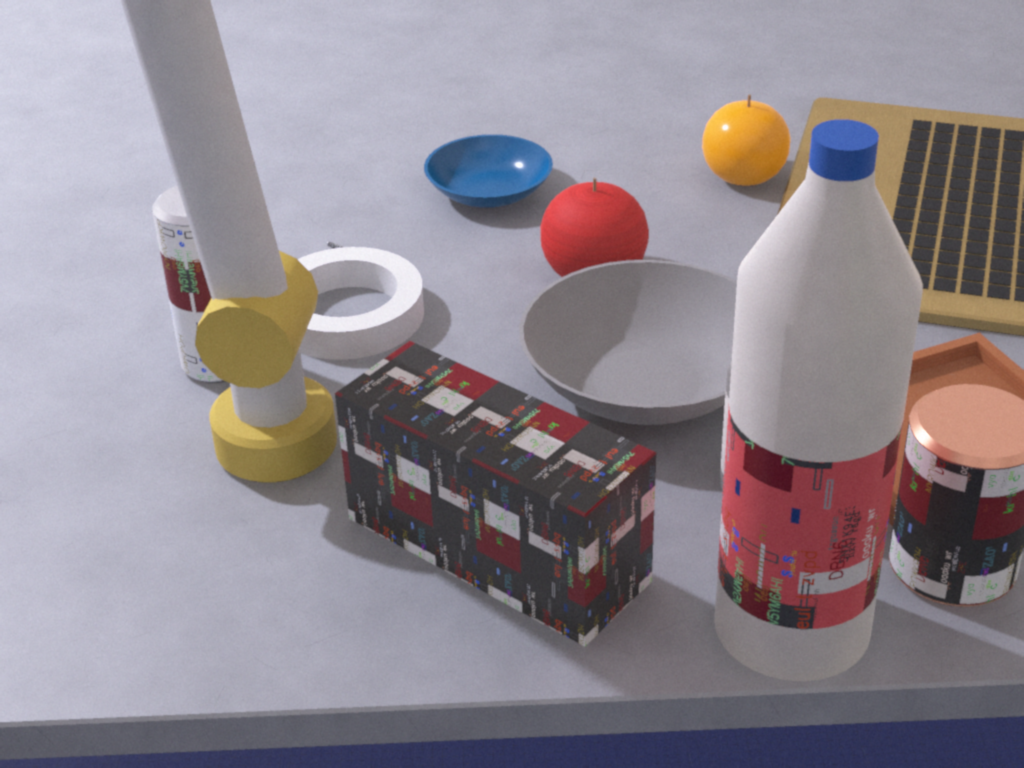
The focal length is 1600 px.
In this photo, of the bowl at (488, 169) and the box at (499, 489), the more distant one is the bowl.
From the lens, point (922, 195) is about 1.27m away.
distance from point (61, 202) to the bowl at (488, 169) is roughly 0.35m
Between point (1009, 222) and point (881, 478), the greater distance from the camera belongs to point (1009, 222).
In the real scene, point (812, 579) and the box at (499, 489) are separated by 0.18m, point to point.
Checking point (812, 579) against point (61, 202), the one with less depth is point (812, 579).
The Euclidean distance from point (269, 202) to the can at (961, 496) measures 0.66m.
